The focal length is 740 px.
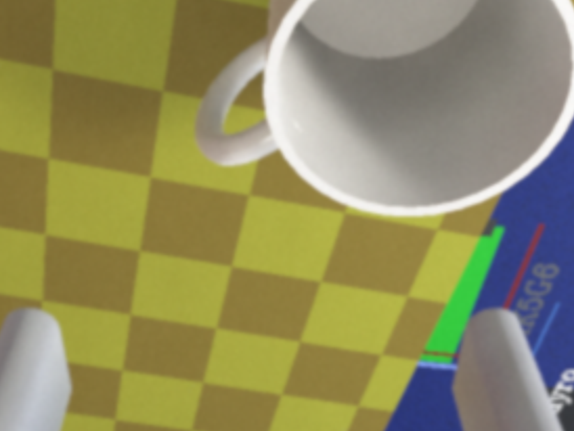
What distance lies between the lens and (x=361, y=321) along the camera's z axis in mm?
400

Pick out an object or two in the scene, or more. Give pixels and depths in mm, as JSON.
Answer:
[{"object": "mug", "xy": [403, 40], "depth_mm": 294}]

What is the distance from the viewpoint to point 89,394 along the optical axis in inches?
17.33

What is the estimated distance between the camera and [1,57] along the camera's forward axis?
304mm

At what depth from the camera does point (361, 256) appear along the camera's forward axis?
0.371 m

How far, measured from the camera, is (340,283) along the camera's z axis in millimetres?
383
